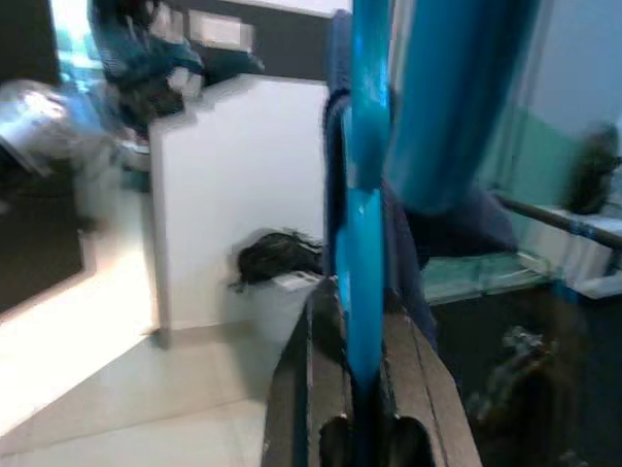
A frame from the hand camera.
**Question:** So how far away from us is pixel (351, 348) in this picture, in cm?
**Answer:** about 7.2cm

**Question:** what is distance of pixel (46, 139) to the camera
Measure in cm.
**Answer:** about 31.8cm

**Question:** Along the viewing direction, how far away is pixel (385, 10), in cm?
**Answer:** about 6.9cm

